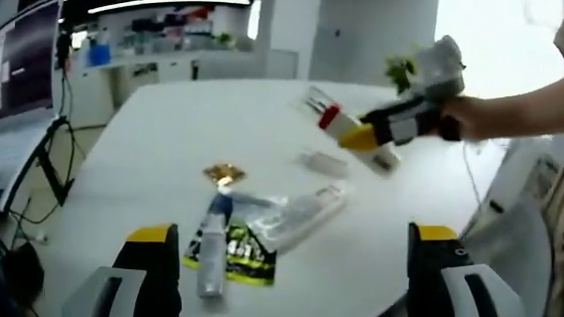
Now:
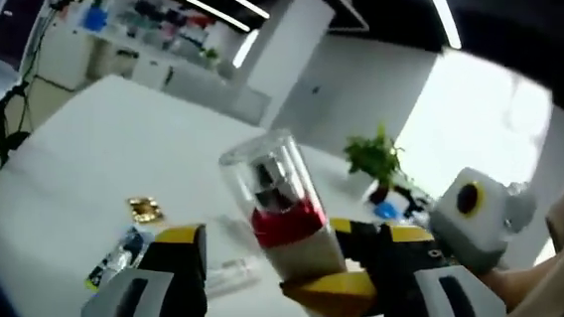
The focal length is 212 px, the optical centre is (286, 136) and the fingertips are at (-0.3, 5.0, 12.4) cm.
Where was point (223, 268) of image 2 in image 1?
[318, 196]
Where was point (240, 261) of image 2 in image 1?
[331, 187]
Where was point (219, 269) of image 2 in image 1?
[314, 198]
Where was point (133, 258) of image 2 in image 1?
[227, 218]
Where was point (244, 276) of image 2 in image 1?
[340, 200]
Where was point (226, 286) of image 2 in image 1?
[325, 213]
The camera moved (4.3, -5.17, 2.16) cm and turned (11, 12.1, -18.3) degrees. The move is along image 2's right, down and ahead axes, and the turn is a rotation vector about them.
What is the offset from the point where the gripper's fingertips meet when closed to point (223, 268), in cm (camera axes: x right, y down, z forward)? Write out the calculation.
In image 1: (318, 196)
Lens distortion: too large to triangulate
Estimated depth ≈ 26.3 cm
Right of the camera ≈ -9.5 cm
Down from the camera ≈ 19.9 cm
Offset = (right, down, depth) - fingertips = (-9.5, 19.9, 26.3) - (-0.3, 5.0, 12.4) = (-9.2, 14.9, 13.9) cm
Between the fingers? no
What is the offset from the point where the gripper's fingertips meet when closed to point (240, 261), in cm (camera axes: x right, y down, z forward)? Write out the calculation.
In image 1: (331, 187)
Lens distortion: too large to triangulate
Estimated depth ≈ 29.5 cm
Right of the camera ≈ -7.5 cm
Down from the camera ≈ 20.4 cm
Offset = (right, down, depth) - fingertips = (-7.5, 20.4, 29.5) - (-0.3, 5.0, 12.4) = (-7.2, 15.4, 17.1) cm
Between the fingers? no
